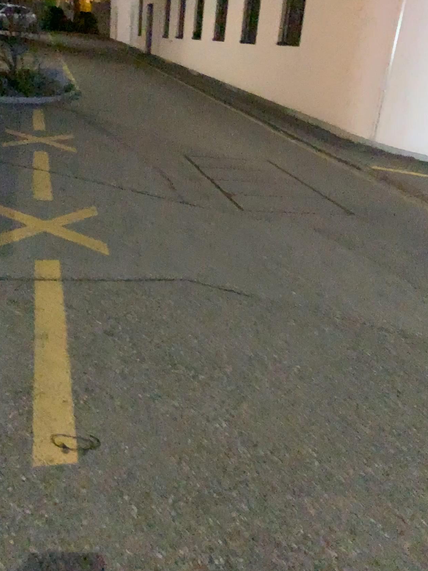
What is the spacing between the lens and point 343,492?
1.94m

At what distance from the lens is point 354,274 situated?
3.93 m

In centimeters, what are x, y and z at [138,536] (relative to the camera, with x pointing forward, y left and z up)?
(165, 23, -76)

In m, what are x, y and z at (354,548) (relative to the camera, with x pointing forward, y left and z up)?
(1.73, -0.44, -0.83)

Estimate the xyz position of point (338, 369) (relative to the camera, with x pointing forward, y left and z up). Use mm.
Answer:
(2727, -622, -417)

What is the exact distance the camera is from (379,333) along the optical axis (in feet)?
10.4

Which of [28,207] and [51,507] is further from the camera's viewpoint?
[28,207]

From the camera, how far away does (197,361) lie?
260 centimetres

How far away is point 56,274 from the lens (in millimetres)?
3225

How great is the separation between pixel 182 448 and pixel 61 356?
772 mm

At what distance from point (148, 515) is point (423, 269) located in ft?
10.6

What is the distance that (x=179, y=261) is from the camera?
3.67 metres

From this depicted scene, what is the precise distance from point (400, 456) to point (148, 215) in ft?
9.40

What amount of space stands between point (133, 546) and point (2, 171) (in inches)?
163

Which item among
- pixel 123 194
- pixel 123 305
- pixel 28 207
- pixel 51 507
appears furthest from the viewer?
pixel 123 194

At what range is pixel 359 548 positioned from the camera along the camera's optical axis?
1729mm

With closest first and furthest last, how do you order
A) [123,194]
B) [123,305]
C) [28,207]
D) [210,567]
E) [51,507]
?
[210,567], [51,507], [123,305], [28,207], [123,194]

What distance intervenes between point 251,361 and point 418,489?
947 millimetres

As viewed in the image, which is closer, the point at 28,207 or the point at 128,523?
the point at 128,523

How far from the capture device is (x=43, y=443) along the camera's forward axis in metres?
1.95

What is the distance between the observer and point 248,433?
217 cm

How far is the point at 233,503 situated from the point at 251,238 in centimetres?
271

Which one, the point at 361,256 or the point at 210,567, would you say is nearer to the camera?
the point at 210,567
